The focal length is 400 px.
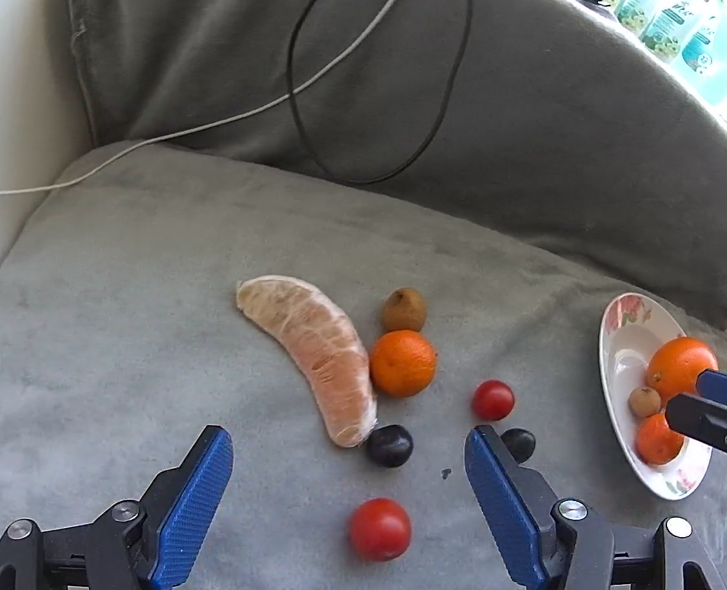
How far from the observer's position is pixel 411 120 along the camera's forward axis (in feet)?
0.873

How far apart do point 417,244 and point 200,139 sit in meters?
0.191

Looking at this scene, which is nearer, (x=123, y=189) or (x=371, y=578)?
(x=371, y=578)

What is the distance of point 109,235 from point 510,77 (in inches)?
11.18

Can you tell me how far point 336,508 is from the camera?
0.592 ft

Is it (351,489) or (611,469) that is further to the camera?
(611,469)

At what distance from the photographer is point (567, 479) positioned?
0.716 ft

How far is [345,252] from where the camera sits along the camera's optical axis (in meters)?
0.262

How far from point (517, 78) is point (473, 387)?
0.678 feet

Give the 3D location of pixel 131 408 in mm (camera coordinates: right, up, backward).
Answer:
(-121, -57, -176)

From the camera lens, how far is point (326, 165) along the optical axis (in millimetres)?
307

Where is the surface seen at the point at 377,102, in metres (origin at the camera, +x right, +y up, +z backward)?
(0.010, 0.136, -0.256)

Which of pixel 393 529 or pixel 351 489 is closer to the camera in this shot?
pixel 393 529

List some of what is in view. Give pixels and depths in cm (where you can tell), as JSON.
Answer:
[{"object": "tangerine", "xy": [402, 363], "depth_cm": 20.5}, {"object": "brown fruit", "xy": [404, 309], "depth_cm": 22.9}, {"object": "peeled pomelo segment", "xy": [315, 356], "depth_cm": 21.1}, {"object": "black cable", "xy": [298, 118]}, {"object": "grey backrest cushion", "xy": [357, 59], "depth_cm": 22.9}, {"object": "white cable", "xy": [215, 124]}]

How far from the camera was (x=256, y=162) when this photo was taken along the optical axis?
0.298 metres

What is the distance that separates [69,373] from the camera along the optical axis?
0.568ft

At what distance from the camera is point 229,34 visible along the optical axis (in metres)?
0.209

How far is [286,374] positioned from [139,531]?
0.492 ft
